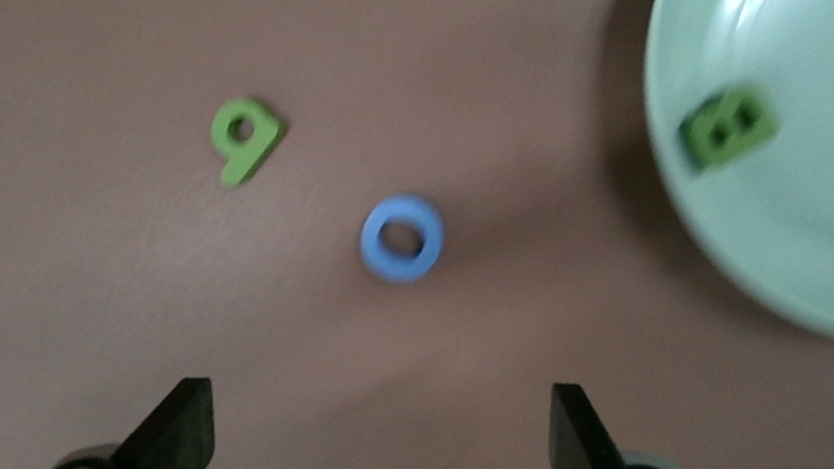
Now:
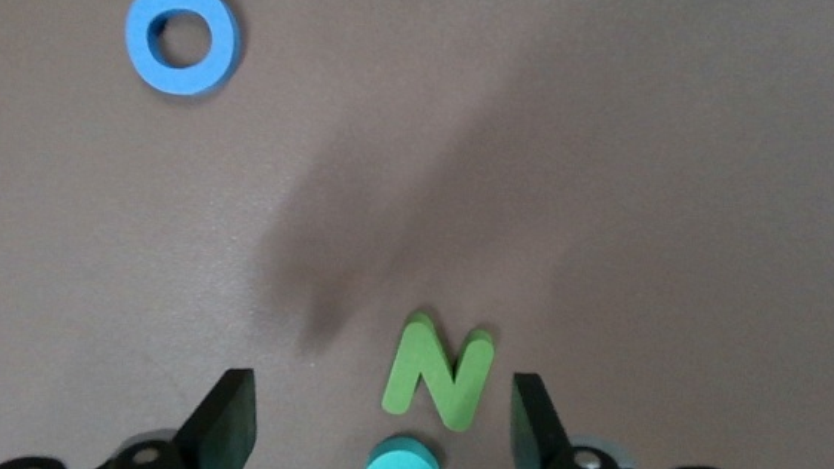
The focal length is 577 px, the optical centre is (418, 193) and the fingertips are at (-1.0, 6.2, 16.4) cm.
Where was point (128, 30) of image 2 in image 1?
[368, 222]
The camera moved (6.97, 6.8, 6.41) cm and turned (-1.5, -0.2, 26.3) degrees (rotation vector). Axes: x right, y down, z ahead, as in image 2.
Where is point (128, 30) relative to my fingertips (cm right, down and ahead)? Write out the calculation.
Match in image 1: (368, 222)
Lens distortion: small
Without the rotation = (368, 222) rotated by (1.5, 0.2, -26.3) degrees = (385, 226)
Parallax in x = 385 - 128 = 257 px
Pixels from centre = 385 - 418 = -33 px
Depth = (focal length * move right - pixels from centre * move ahead) / parallax = (577 * 6.97 - (-33) * 6.41) / 257 = (4021.69 - (-211.53)) / 257 = 4233.22 / 257 = 16.5 cm
Right of the camera = (x - centre x) * depth / focal length = (128 - 418) * 16.5 / 577 = -8.3 cm
Down from the camera = (y - centre y) * depth / focal length = (30 - 193) * 16.5 / 577 = -4.7 cm
From the fingertips = (right, down, depth) - fingertips = (-8.3, -4.7, 16.5) - (-1.0, 6.2, 16.4) = (-7.3, -10.9, 0.1) cm
Would the fingertips close on that exact spot? no
